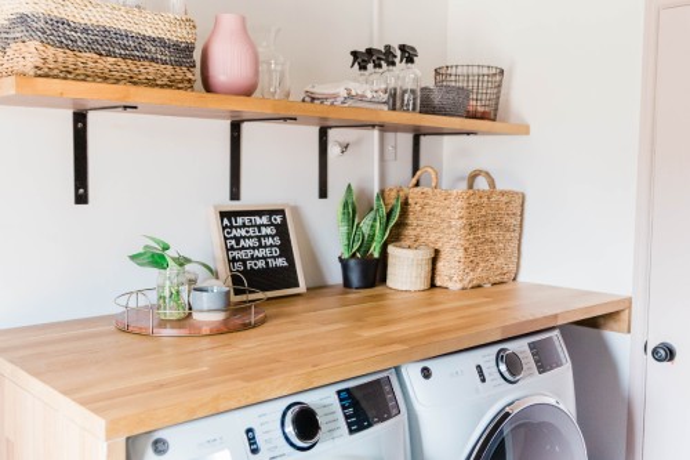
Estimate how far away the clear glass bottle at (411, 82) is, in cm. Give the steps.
Opposite edges: (409, 45), (410, 111)
True size ≈ 21.0 cm
Size in pixels = √((410 − 409)² + (111 − 45)²) = 66 px
Focal length ≈ 740 px
Depth = focal length × true size ÷ size in pixels = 740 × 21.0 ÷ 66 = 235.5 cm
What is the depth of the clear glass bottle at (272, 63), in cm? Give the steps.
Opposite edges: (273, 27), (272, 98)
True size ≈ 19.8 cm
Size in pixels = √((273 − 272)² + (98 − 27)²) = 71 px
Depth = focal length × true size ÷ size in pixels = 740 × 19.8 ÷ 71 = 206.4 cm
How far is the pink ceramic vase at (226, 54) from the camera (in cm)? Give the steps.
Opposite edges: (229, 13), (229, 95)
True size ≈ 20.0 cm
Size in pixels = 95 − 13 = 82 px
Depth = focal length × true size ÷ size in pixels = 740 × 20.0 ÷ 82 = 180.5 cm
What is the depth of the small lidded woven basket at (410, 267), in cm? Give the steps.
Opposite edges: (386, 268), (432, 267)
True size ≈ 14.9 cm
Size in pixels = √((432 − 386)² + (268 − 267)²) = 46 px
Depth = focal length × true size ÷ size in pixels = 740 × 14.9 ÷ 46 = 239.7 cm
